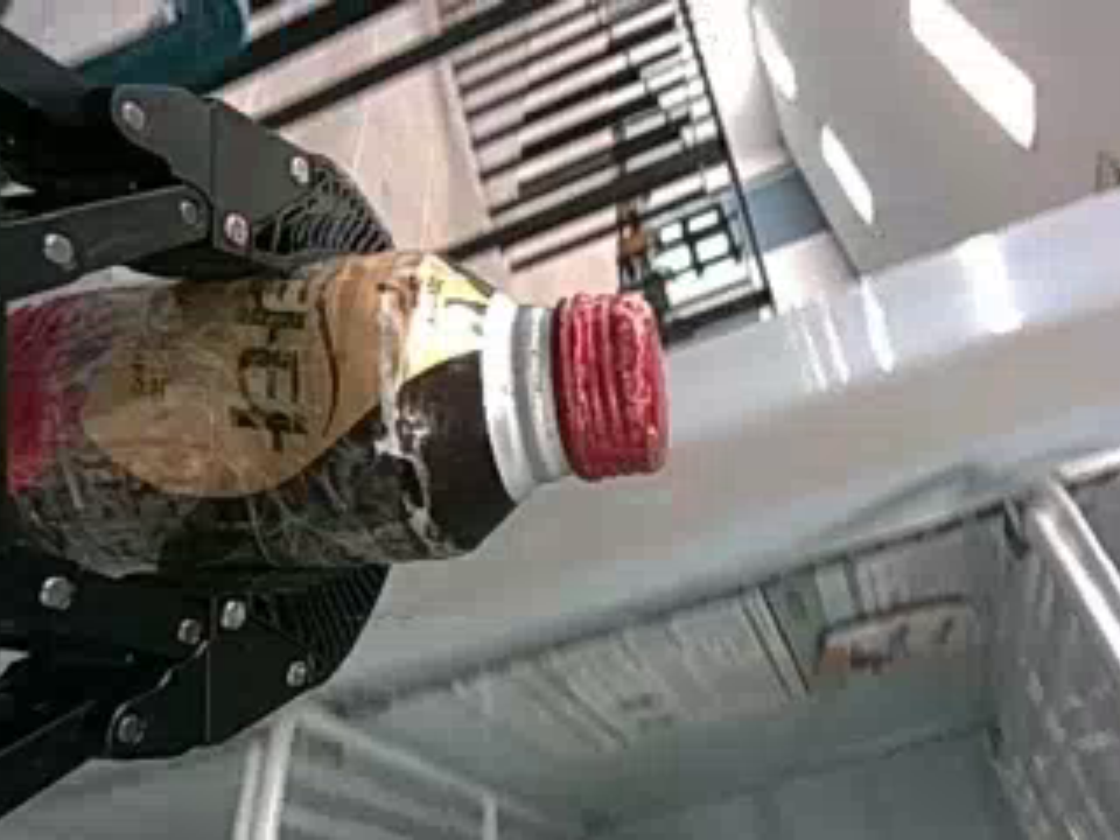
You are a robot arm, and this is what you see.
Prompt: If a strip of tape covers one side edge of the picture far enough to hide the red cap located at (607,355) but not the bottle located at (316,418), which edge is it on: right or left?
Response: right

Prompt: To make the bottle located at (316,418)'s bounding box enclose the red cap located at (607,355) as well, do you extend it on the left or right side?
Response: right

